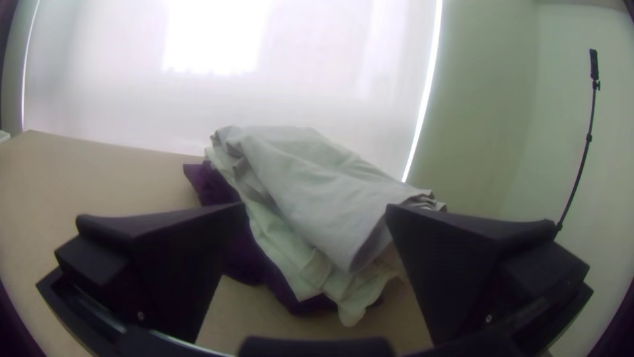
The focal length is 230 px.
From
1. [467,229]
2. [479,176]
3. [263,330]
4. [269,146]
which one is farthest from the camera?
[479,176]

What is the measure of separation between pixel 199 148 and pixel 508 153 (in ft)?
3.18

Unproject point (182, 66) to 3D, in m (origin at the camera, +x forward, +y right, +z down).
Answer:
(0.535, -0.387, -0.244)

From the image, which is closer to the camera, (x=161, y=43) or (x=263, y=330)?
(x=263, y=330)

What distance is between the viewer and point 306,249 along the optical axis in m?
0.17

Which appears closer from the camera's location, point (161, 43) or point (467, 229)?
point (467, 229)

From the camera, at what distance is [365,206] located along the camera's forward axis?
16.0 cm

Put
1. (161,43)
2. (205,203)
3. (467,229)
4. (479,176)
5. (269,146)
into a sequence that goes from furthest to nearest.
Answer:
(479,176)
(161,43)
(205,203)
(269,146)
(467,229)

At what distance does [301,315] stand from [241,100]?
0.56 meters

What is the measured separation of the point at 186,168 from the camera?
13.35 inches

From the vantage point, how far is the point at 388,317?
0.593ft

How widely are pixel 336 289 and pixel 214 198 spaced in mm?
200

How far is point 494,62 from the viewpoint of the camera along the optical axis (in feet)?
1.79

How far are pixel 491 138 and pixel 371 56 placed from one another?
479 millimetres

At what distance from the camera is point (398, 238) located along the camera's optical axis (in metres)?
0.09

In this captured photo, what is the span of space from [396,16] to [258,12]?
0.44 meters

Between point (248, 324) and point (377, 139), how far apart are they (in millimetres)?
672

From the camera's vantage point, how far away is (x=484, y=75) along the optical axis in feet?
1.91

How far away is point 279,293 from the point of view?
173 millimetres

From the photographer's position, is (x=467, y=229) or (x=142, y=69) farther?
(x=142, y=69)

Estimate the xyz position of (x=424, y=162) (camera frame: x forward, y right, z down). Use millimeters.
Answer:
(790, 402, 43)

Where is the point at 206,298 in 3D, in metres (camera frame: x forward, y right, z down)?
(0.066, -0.043, 0.056)

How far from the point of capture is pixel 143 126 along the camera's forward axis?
54.8cm
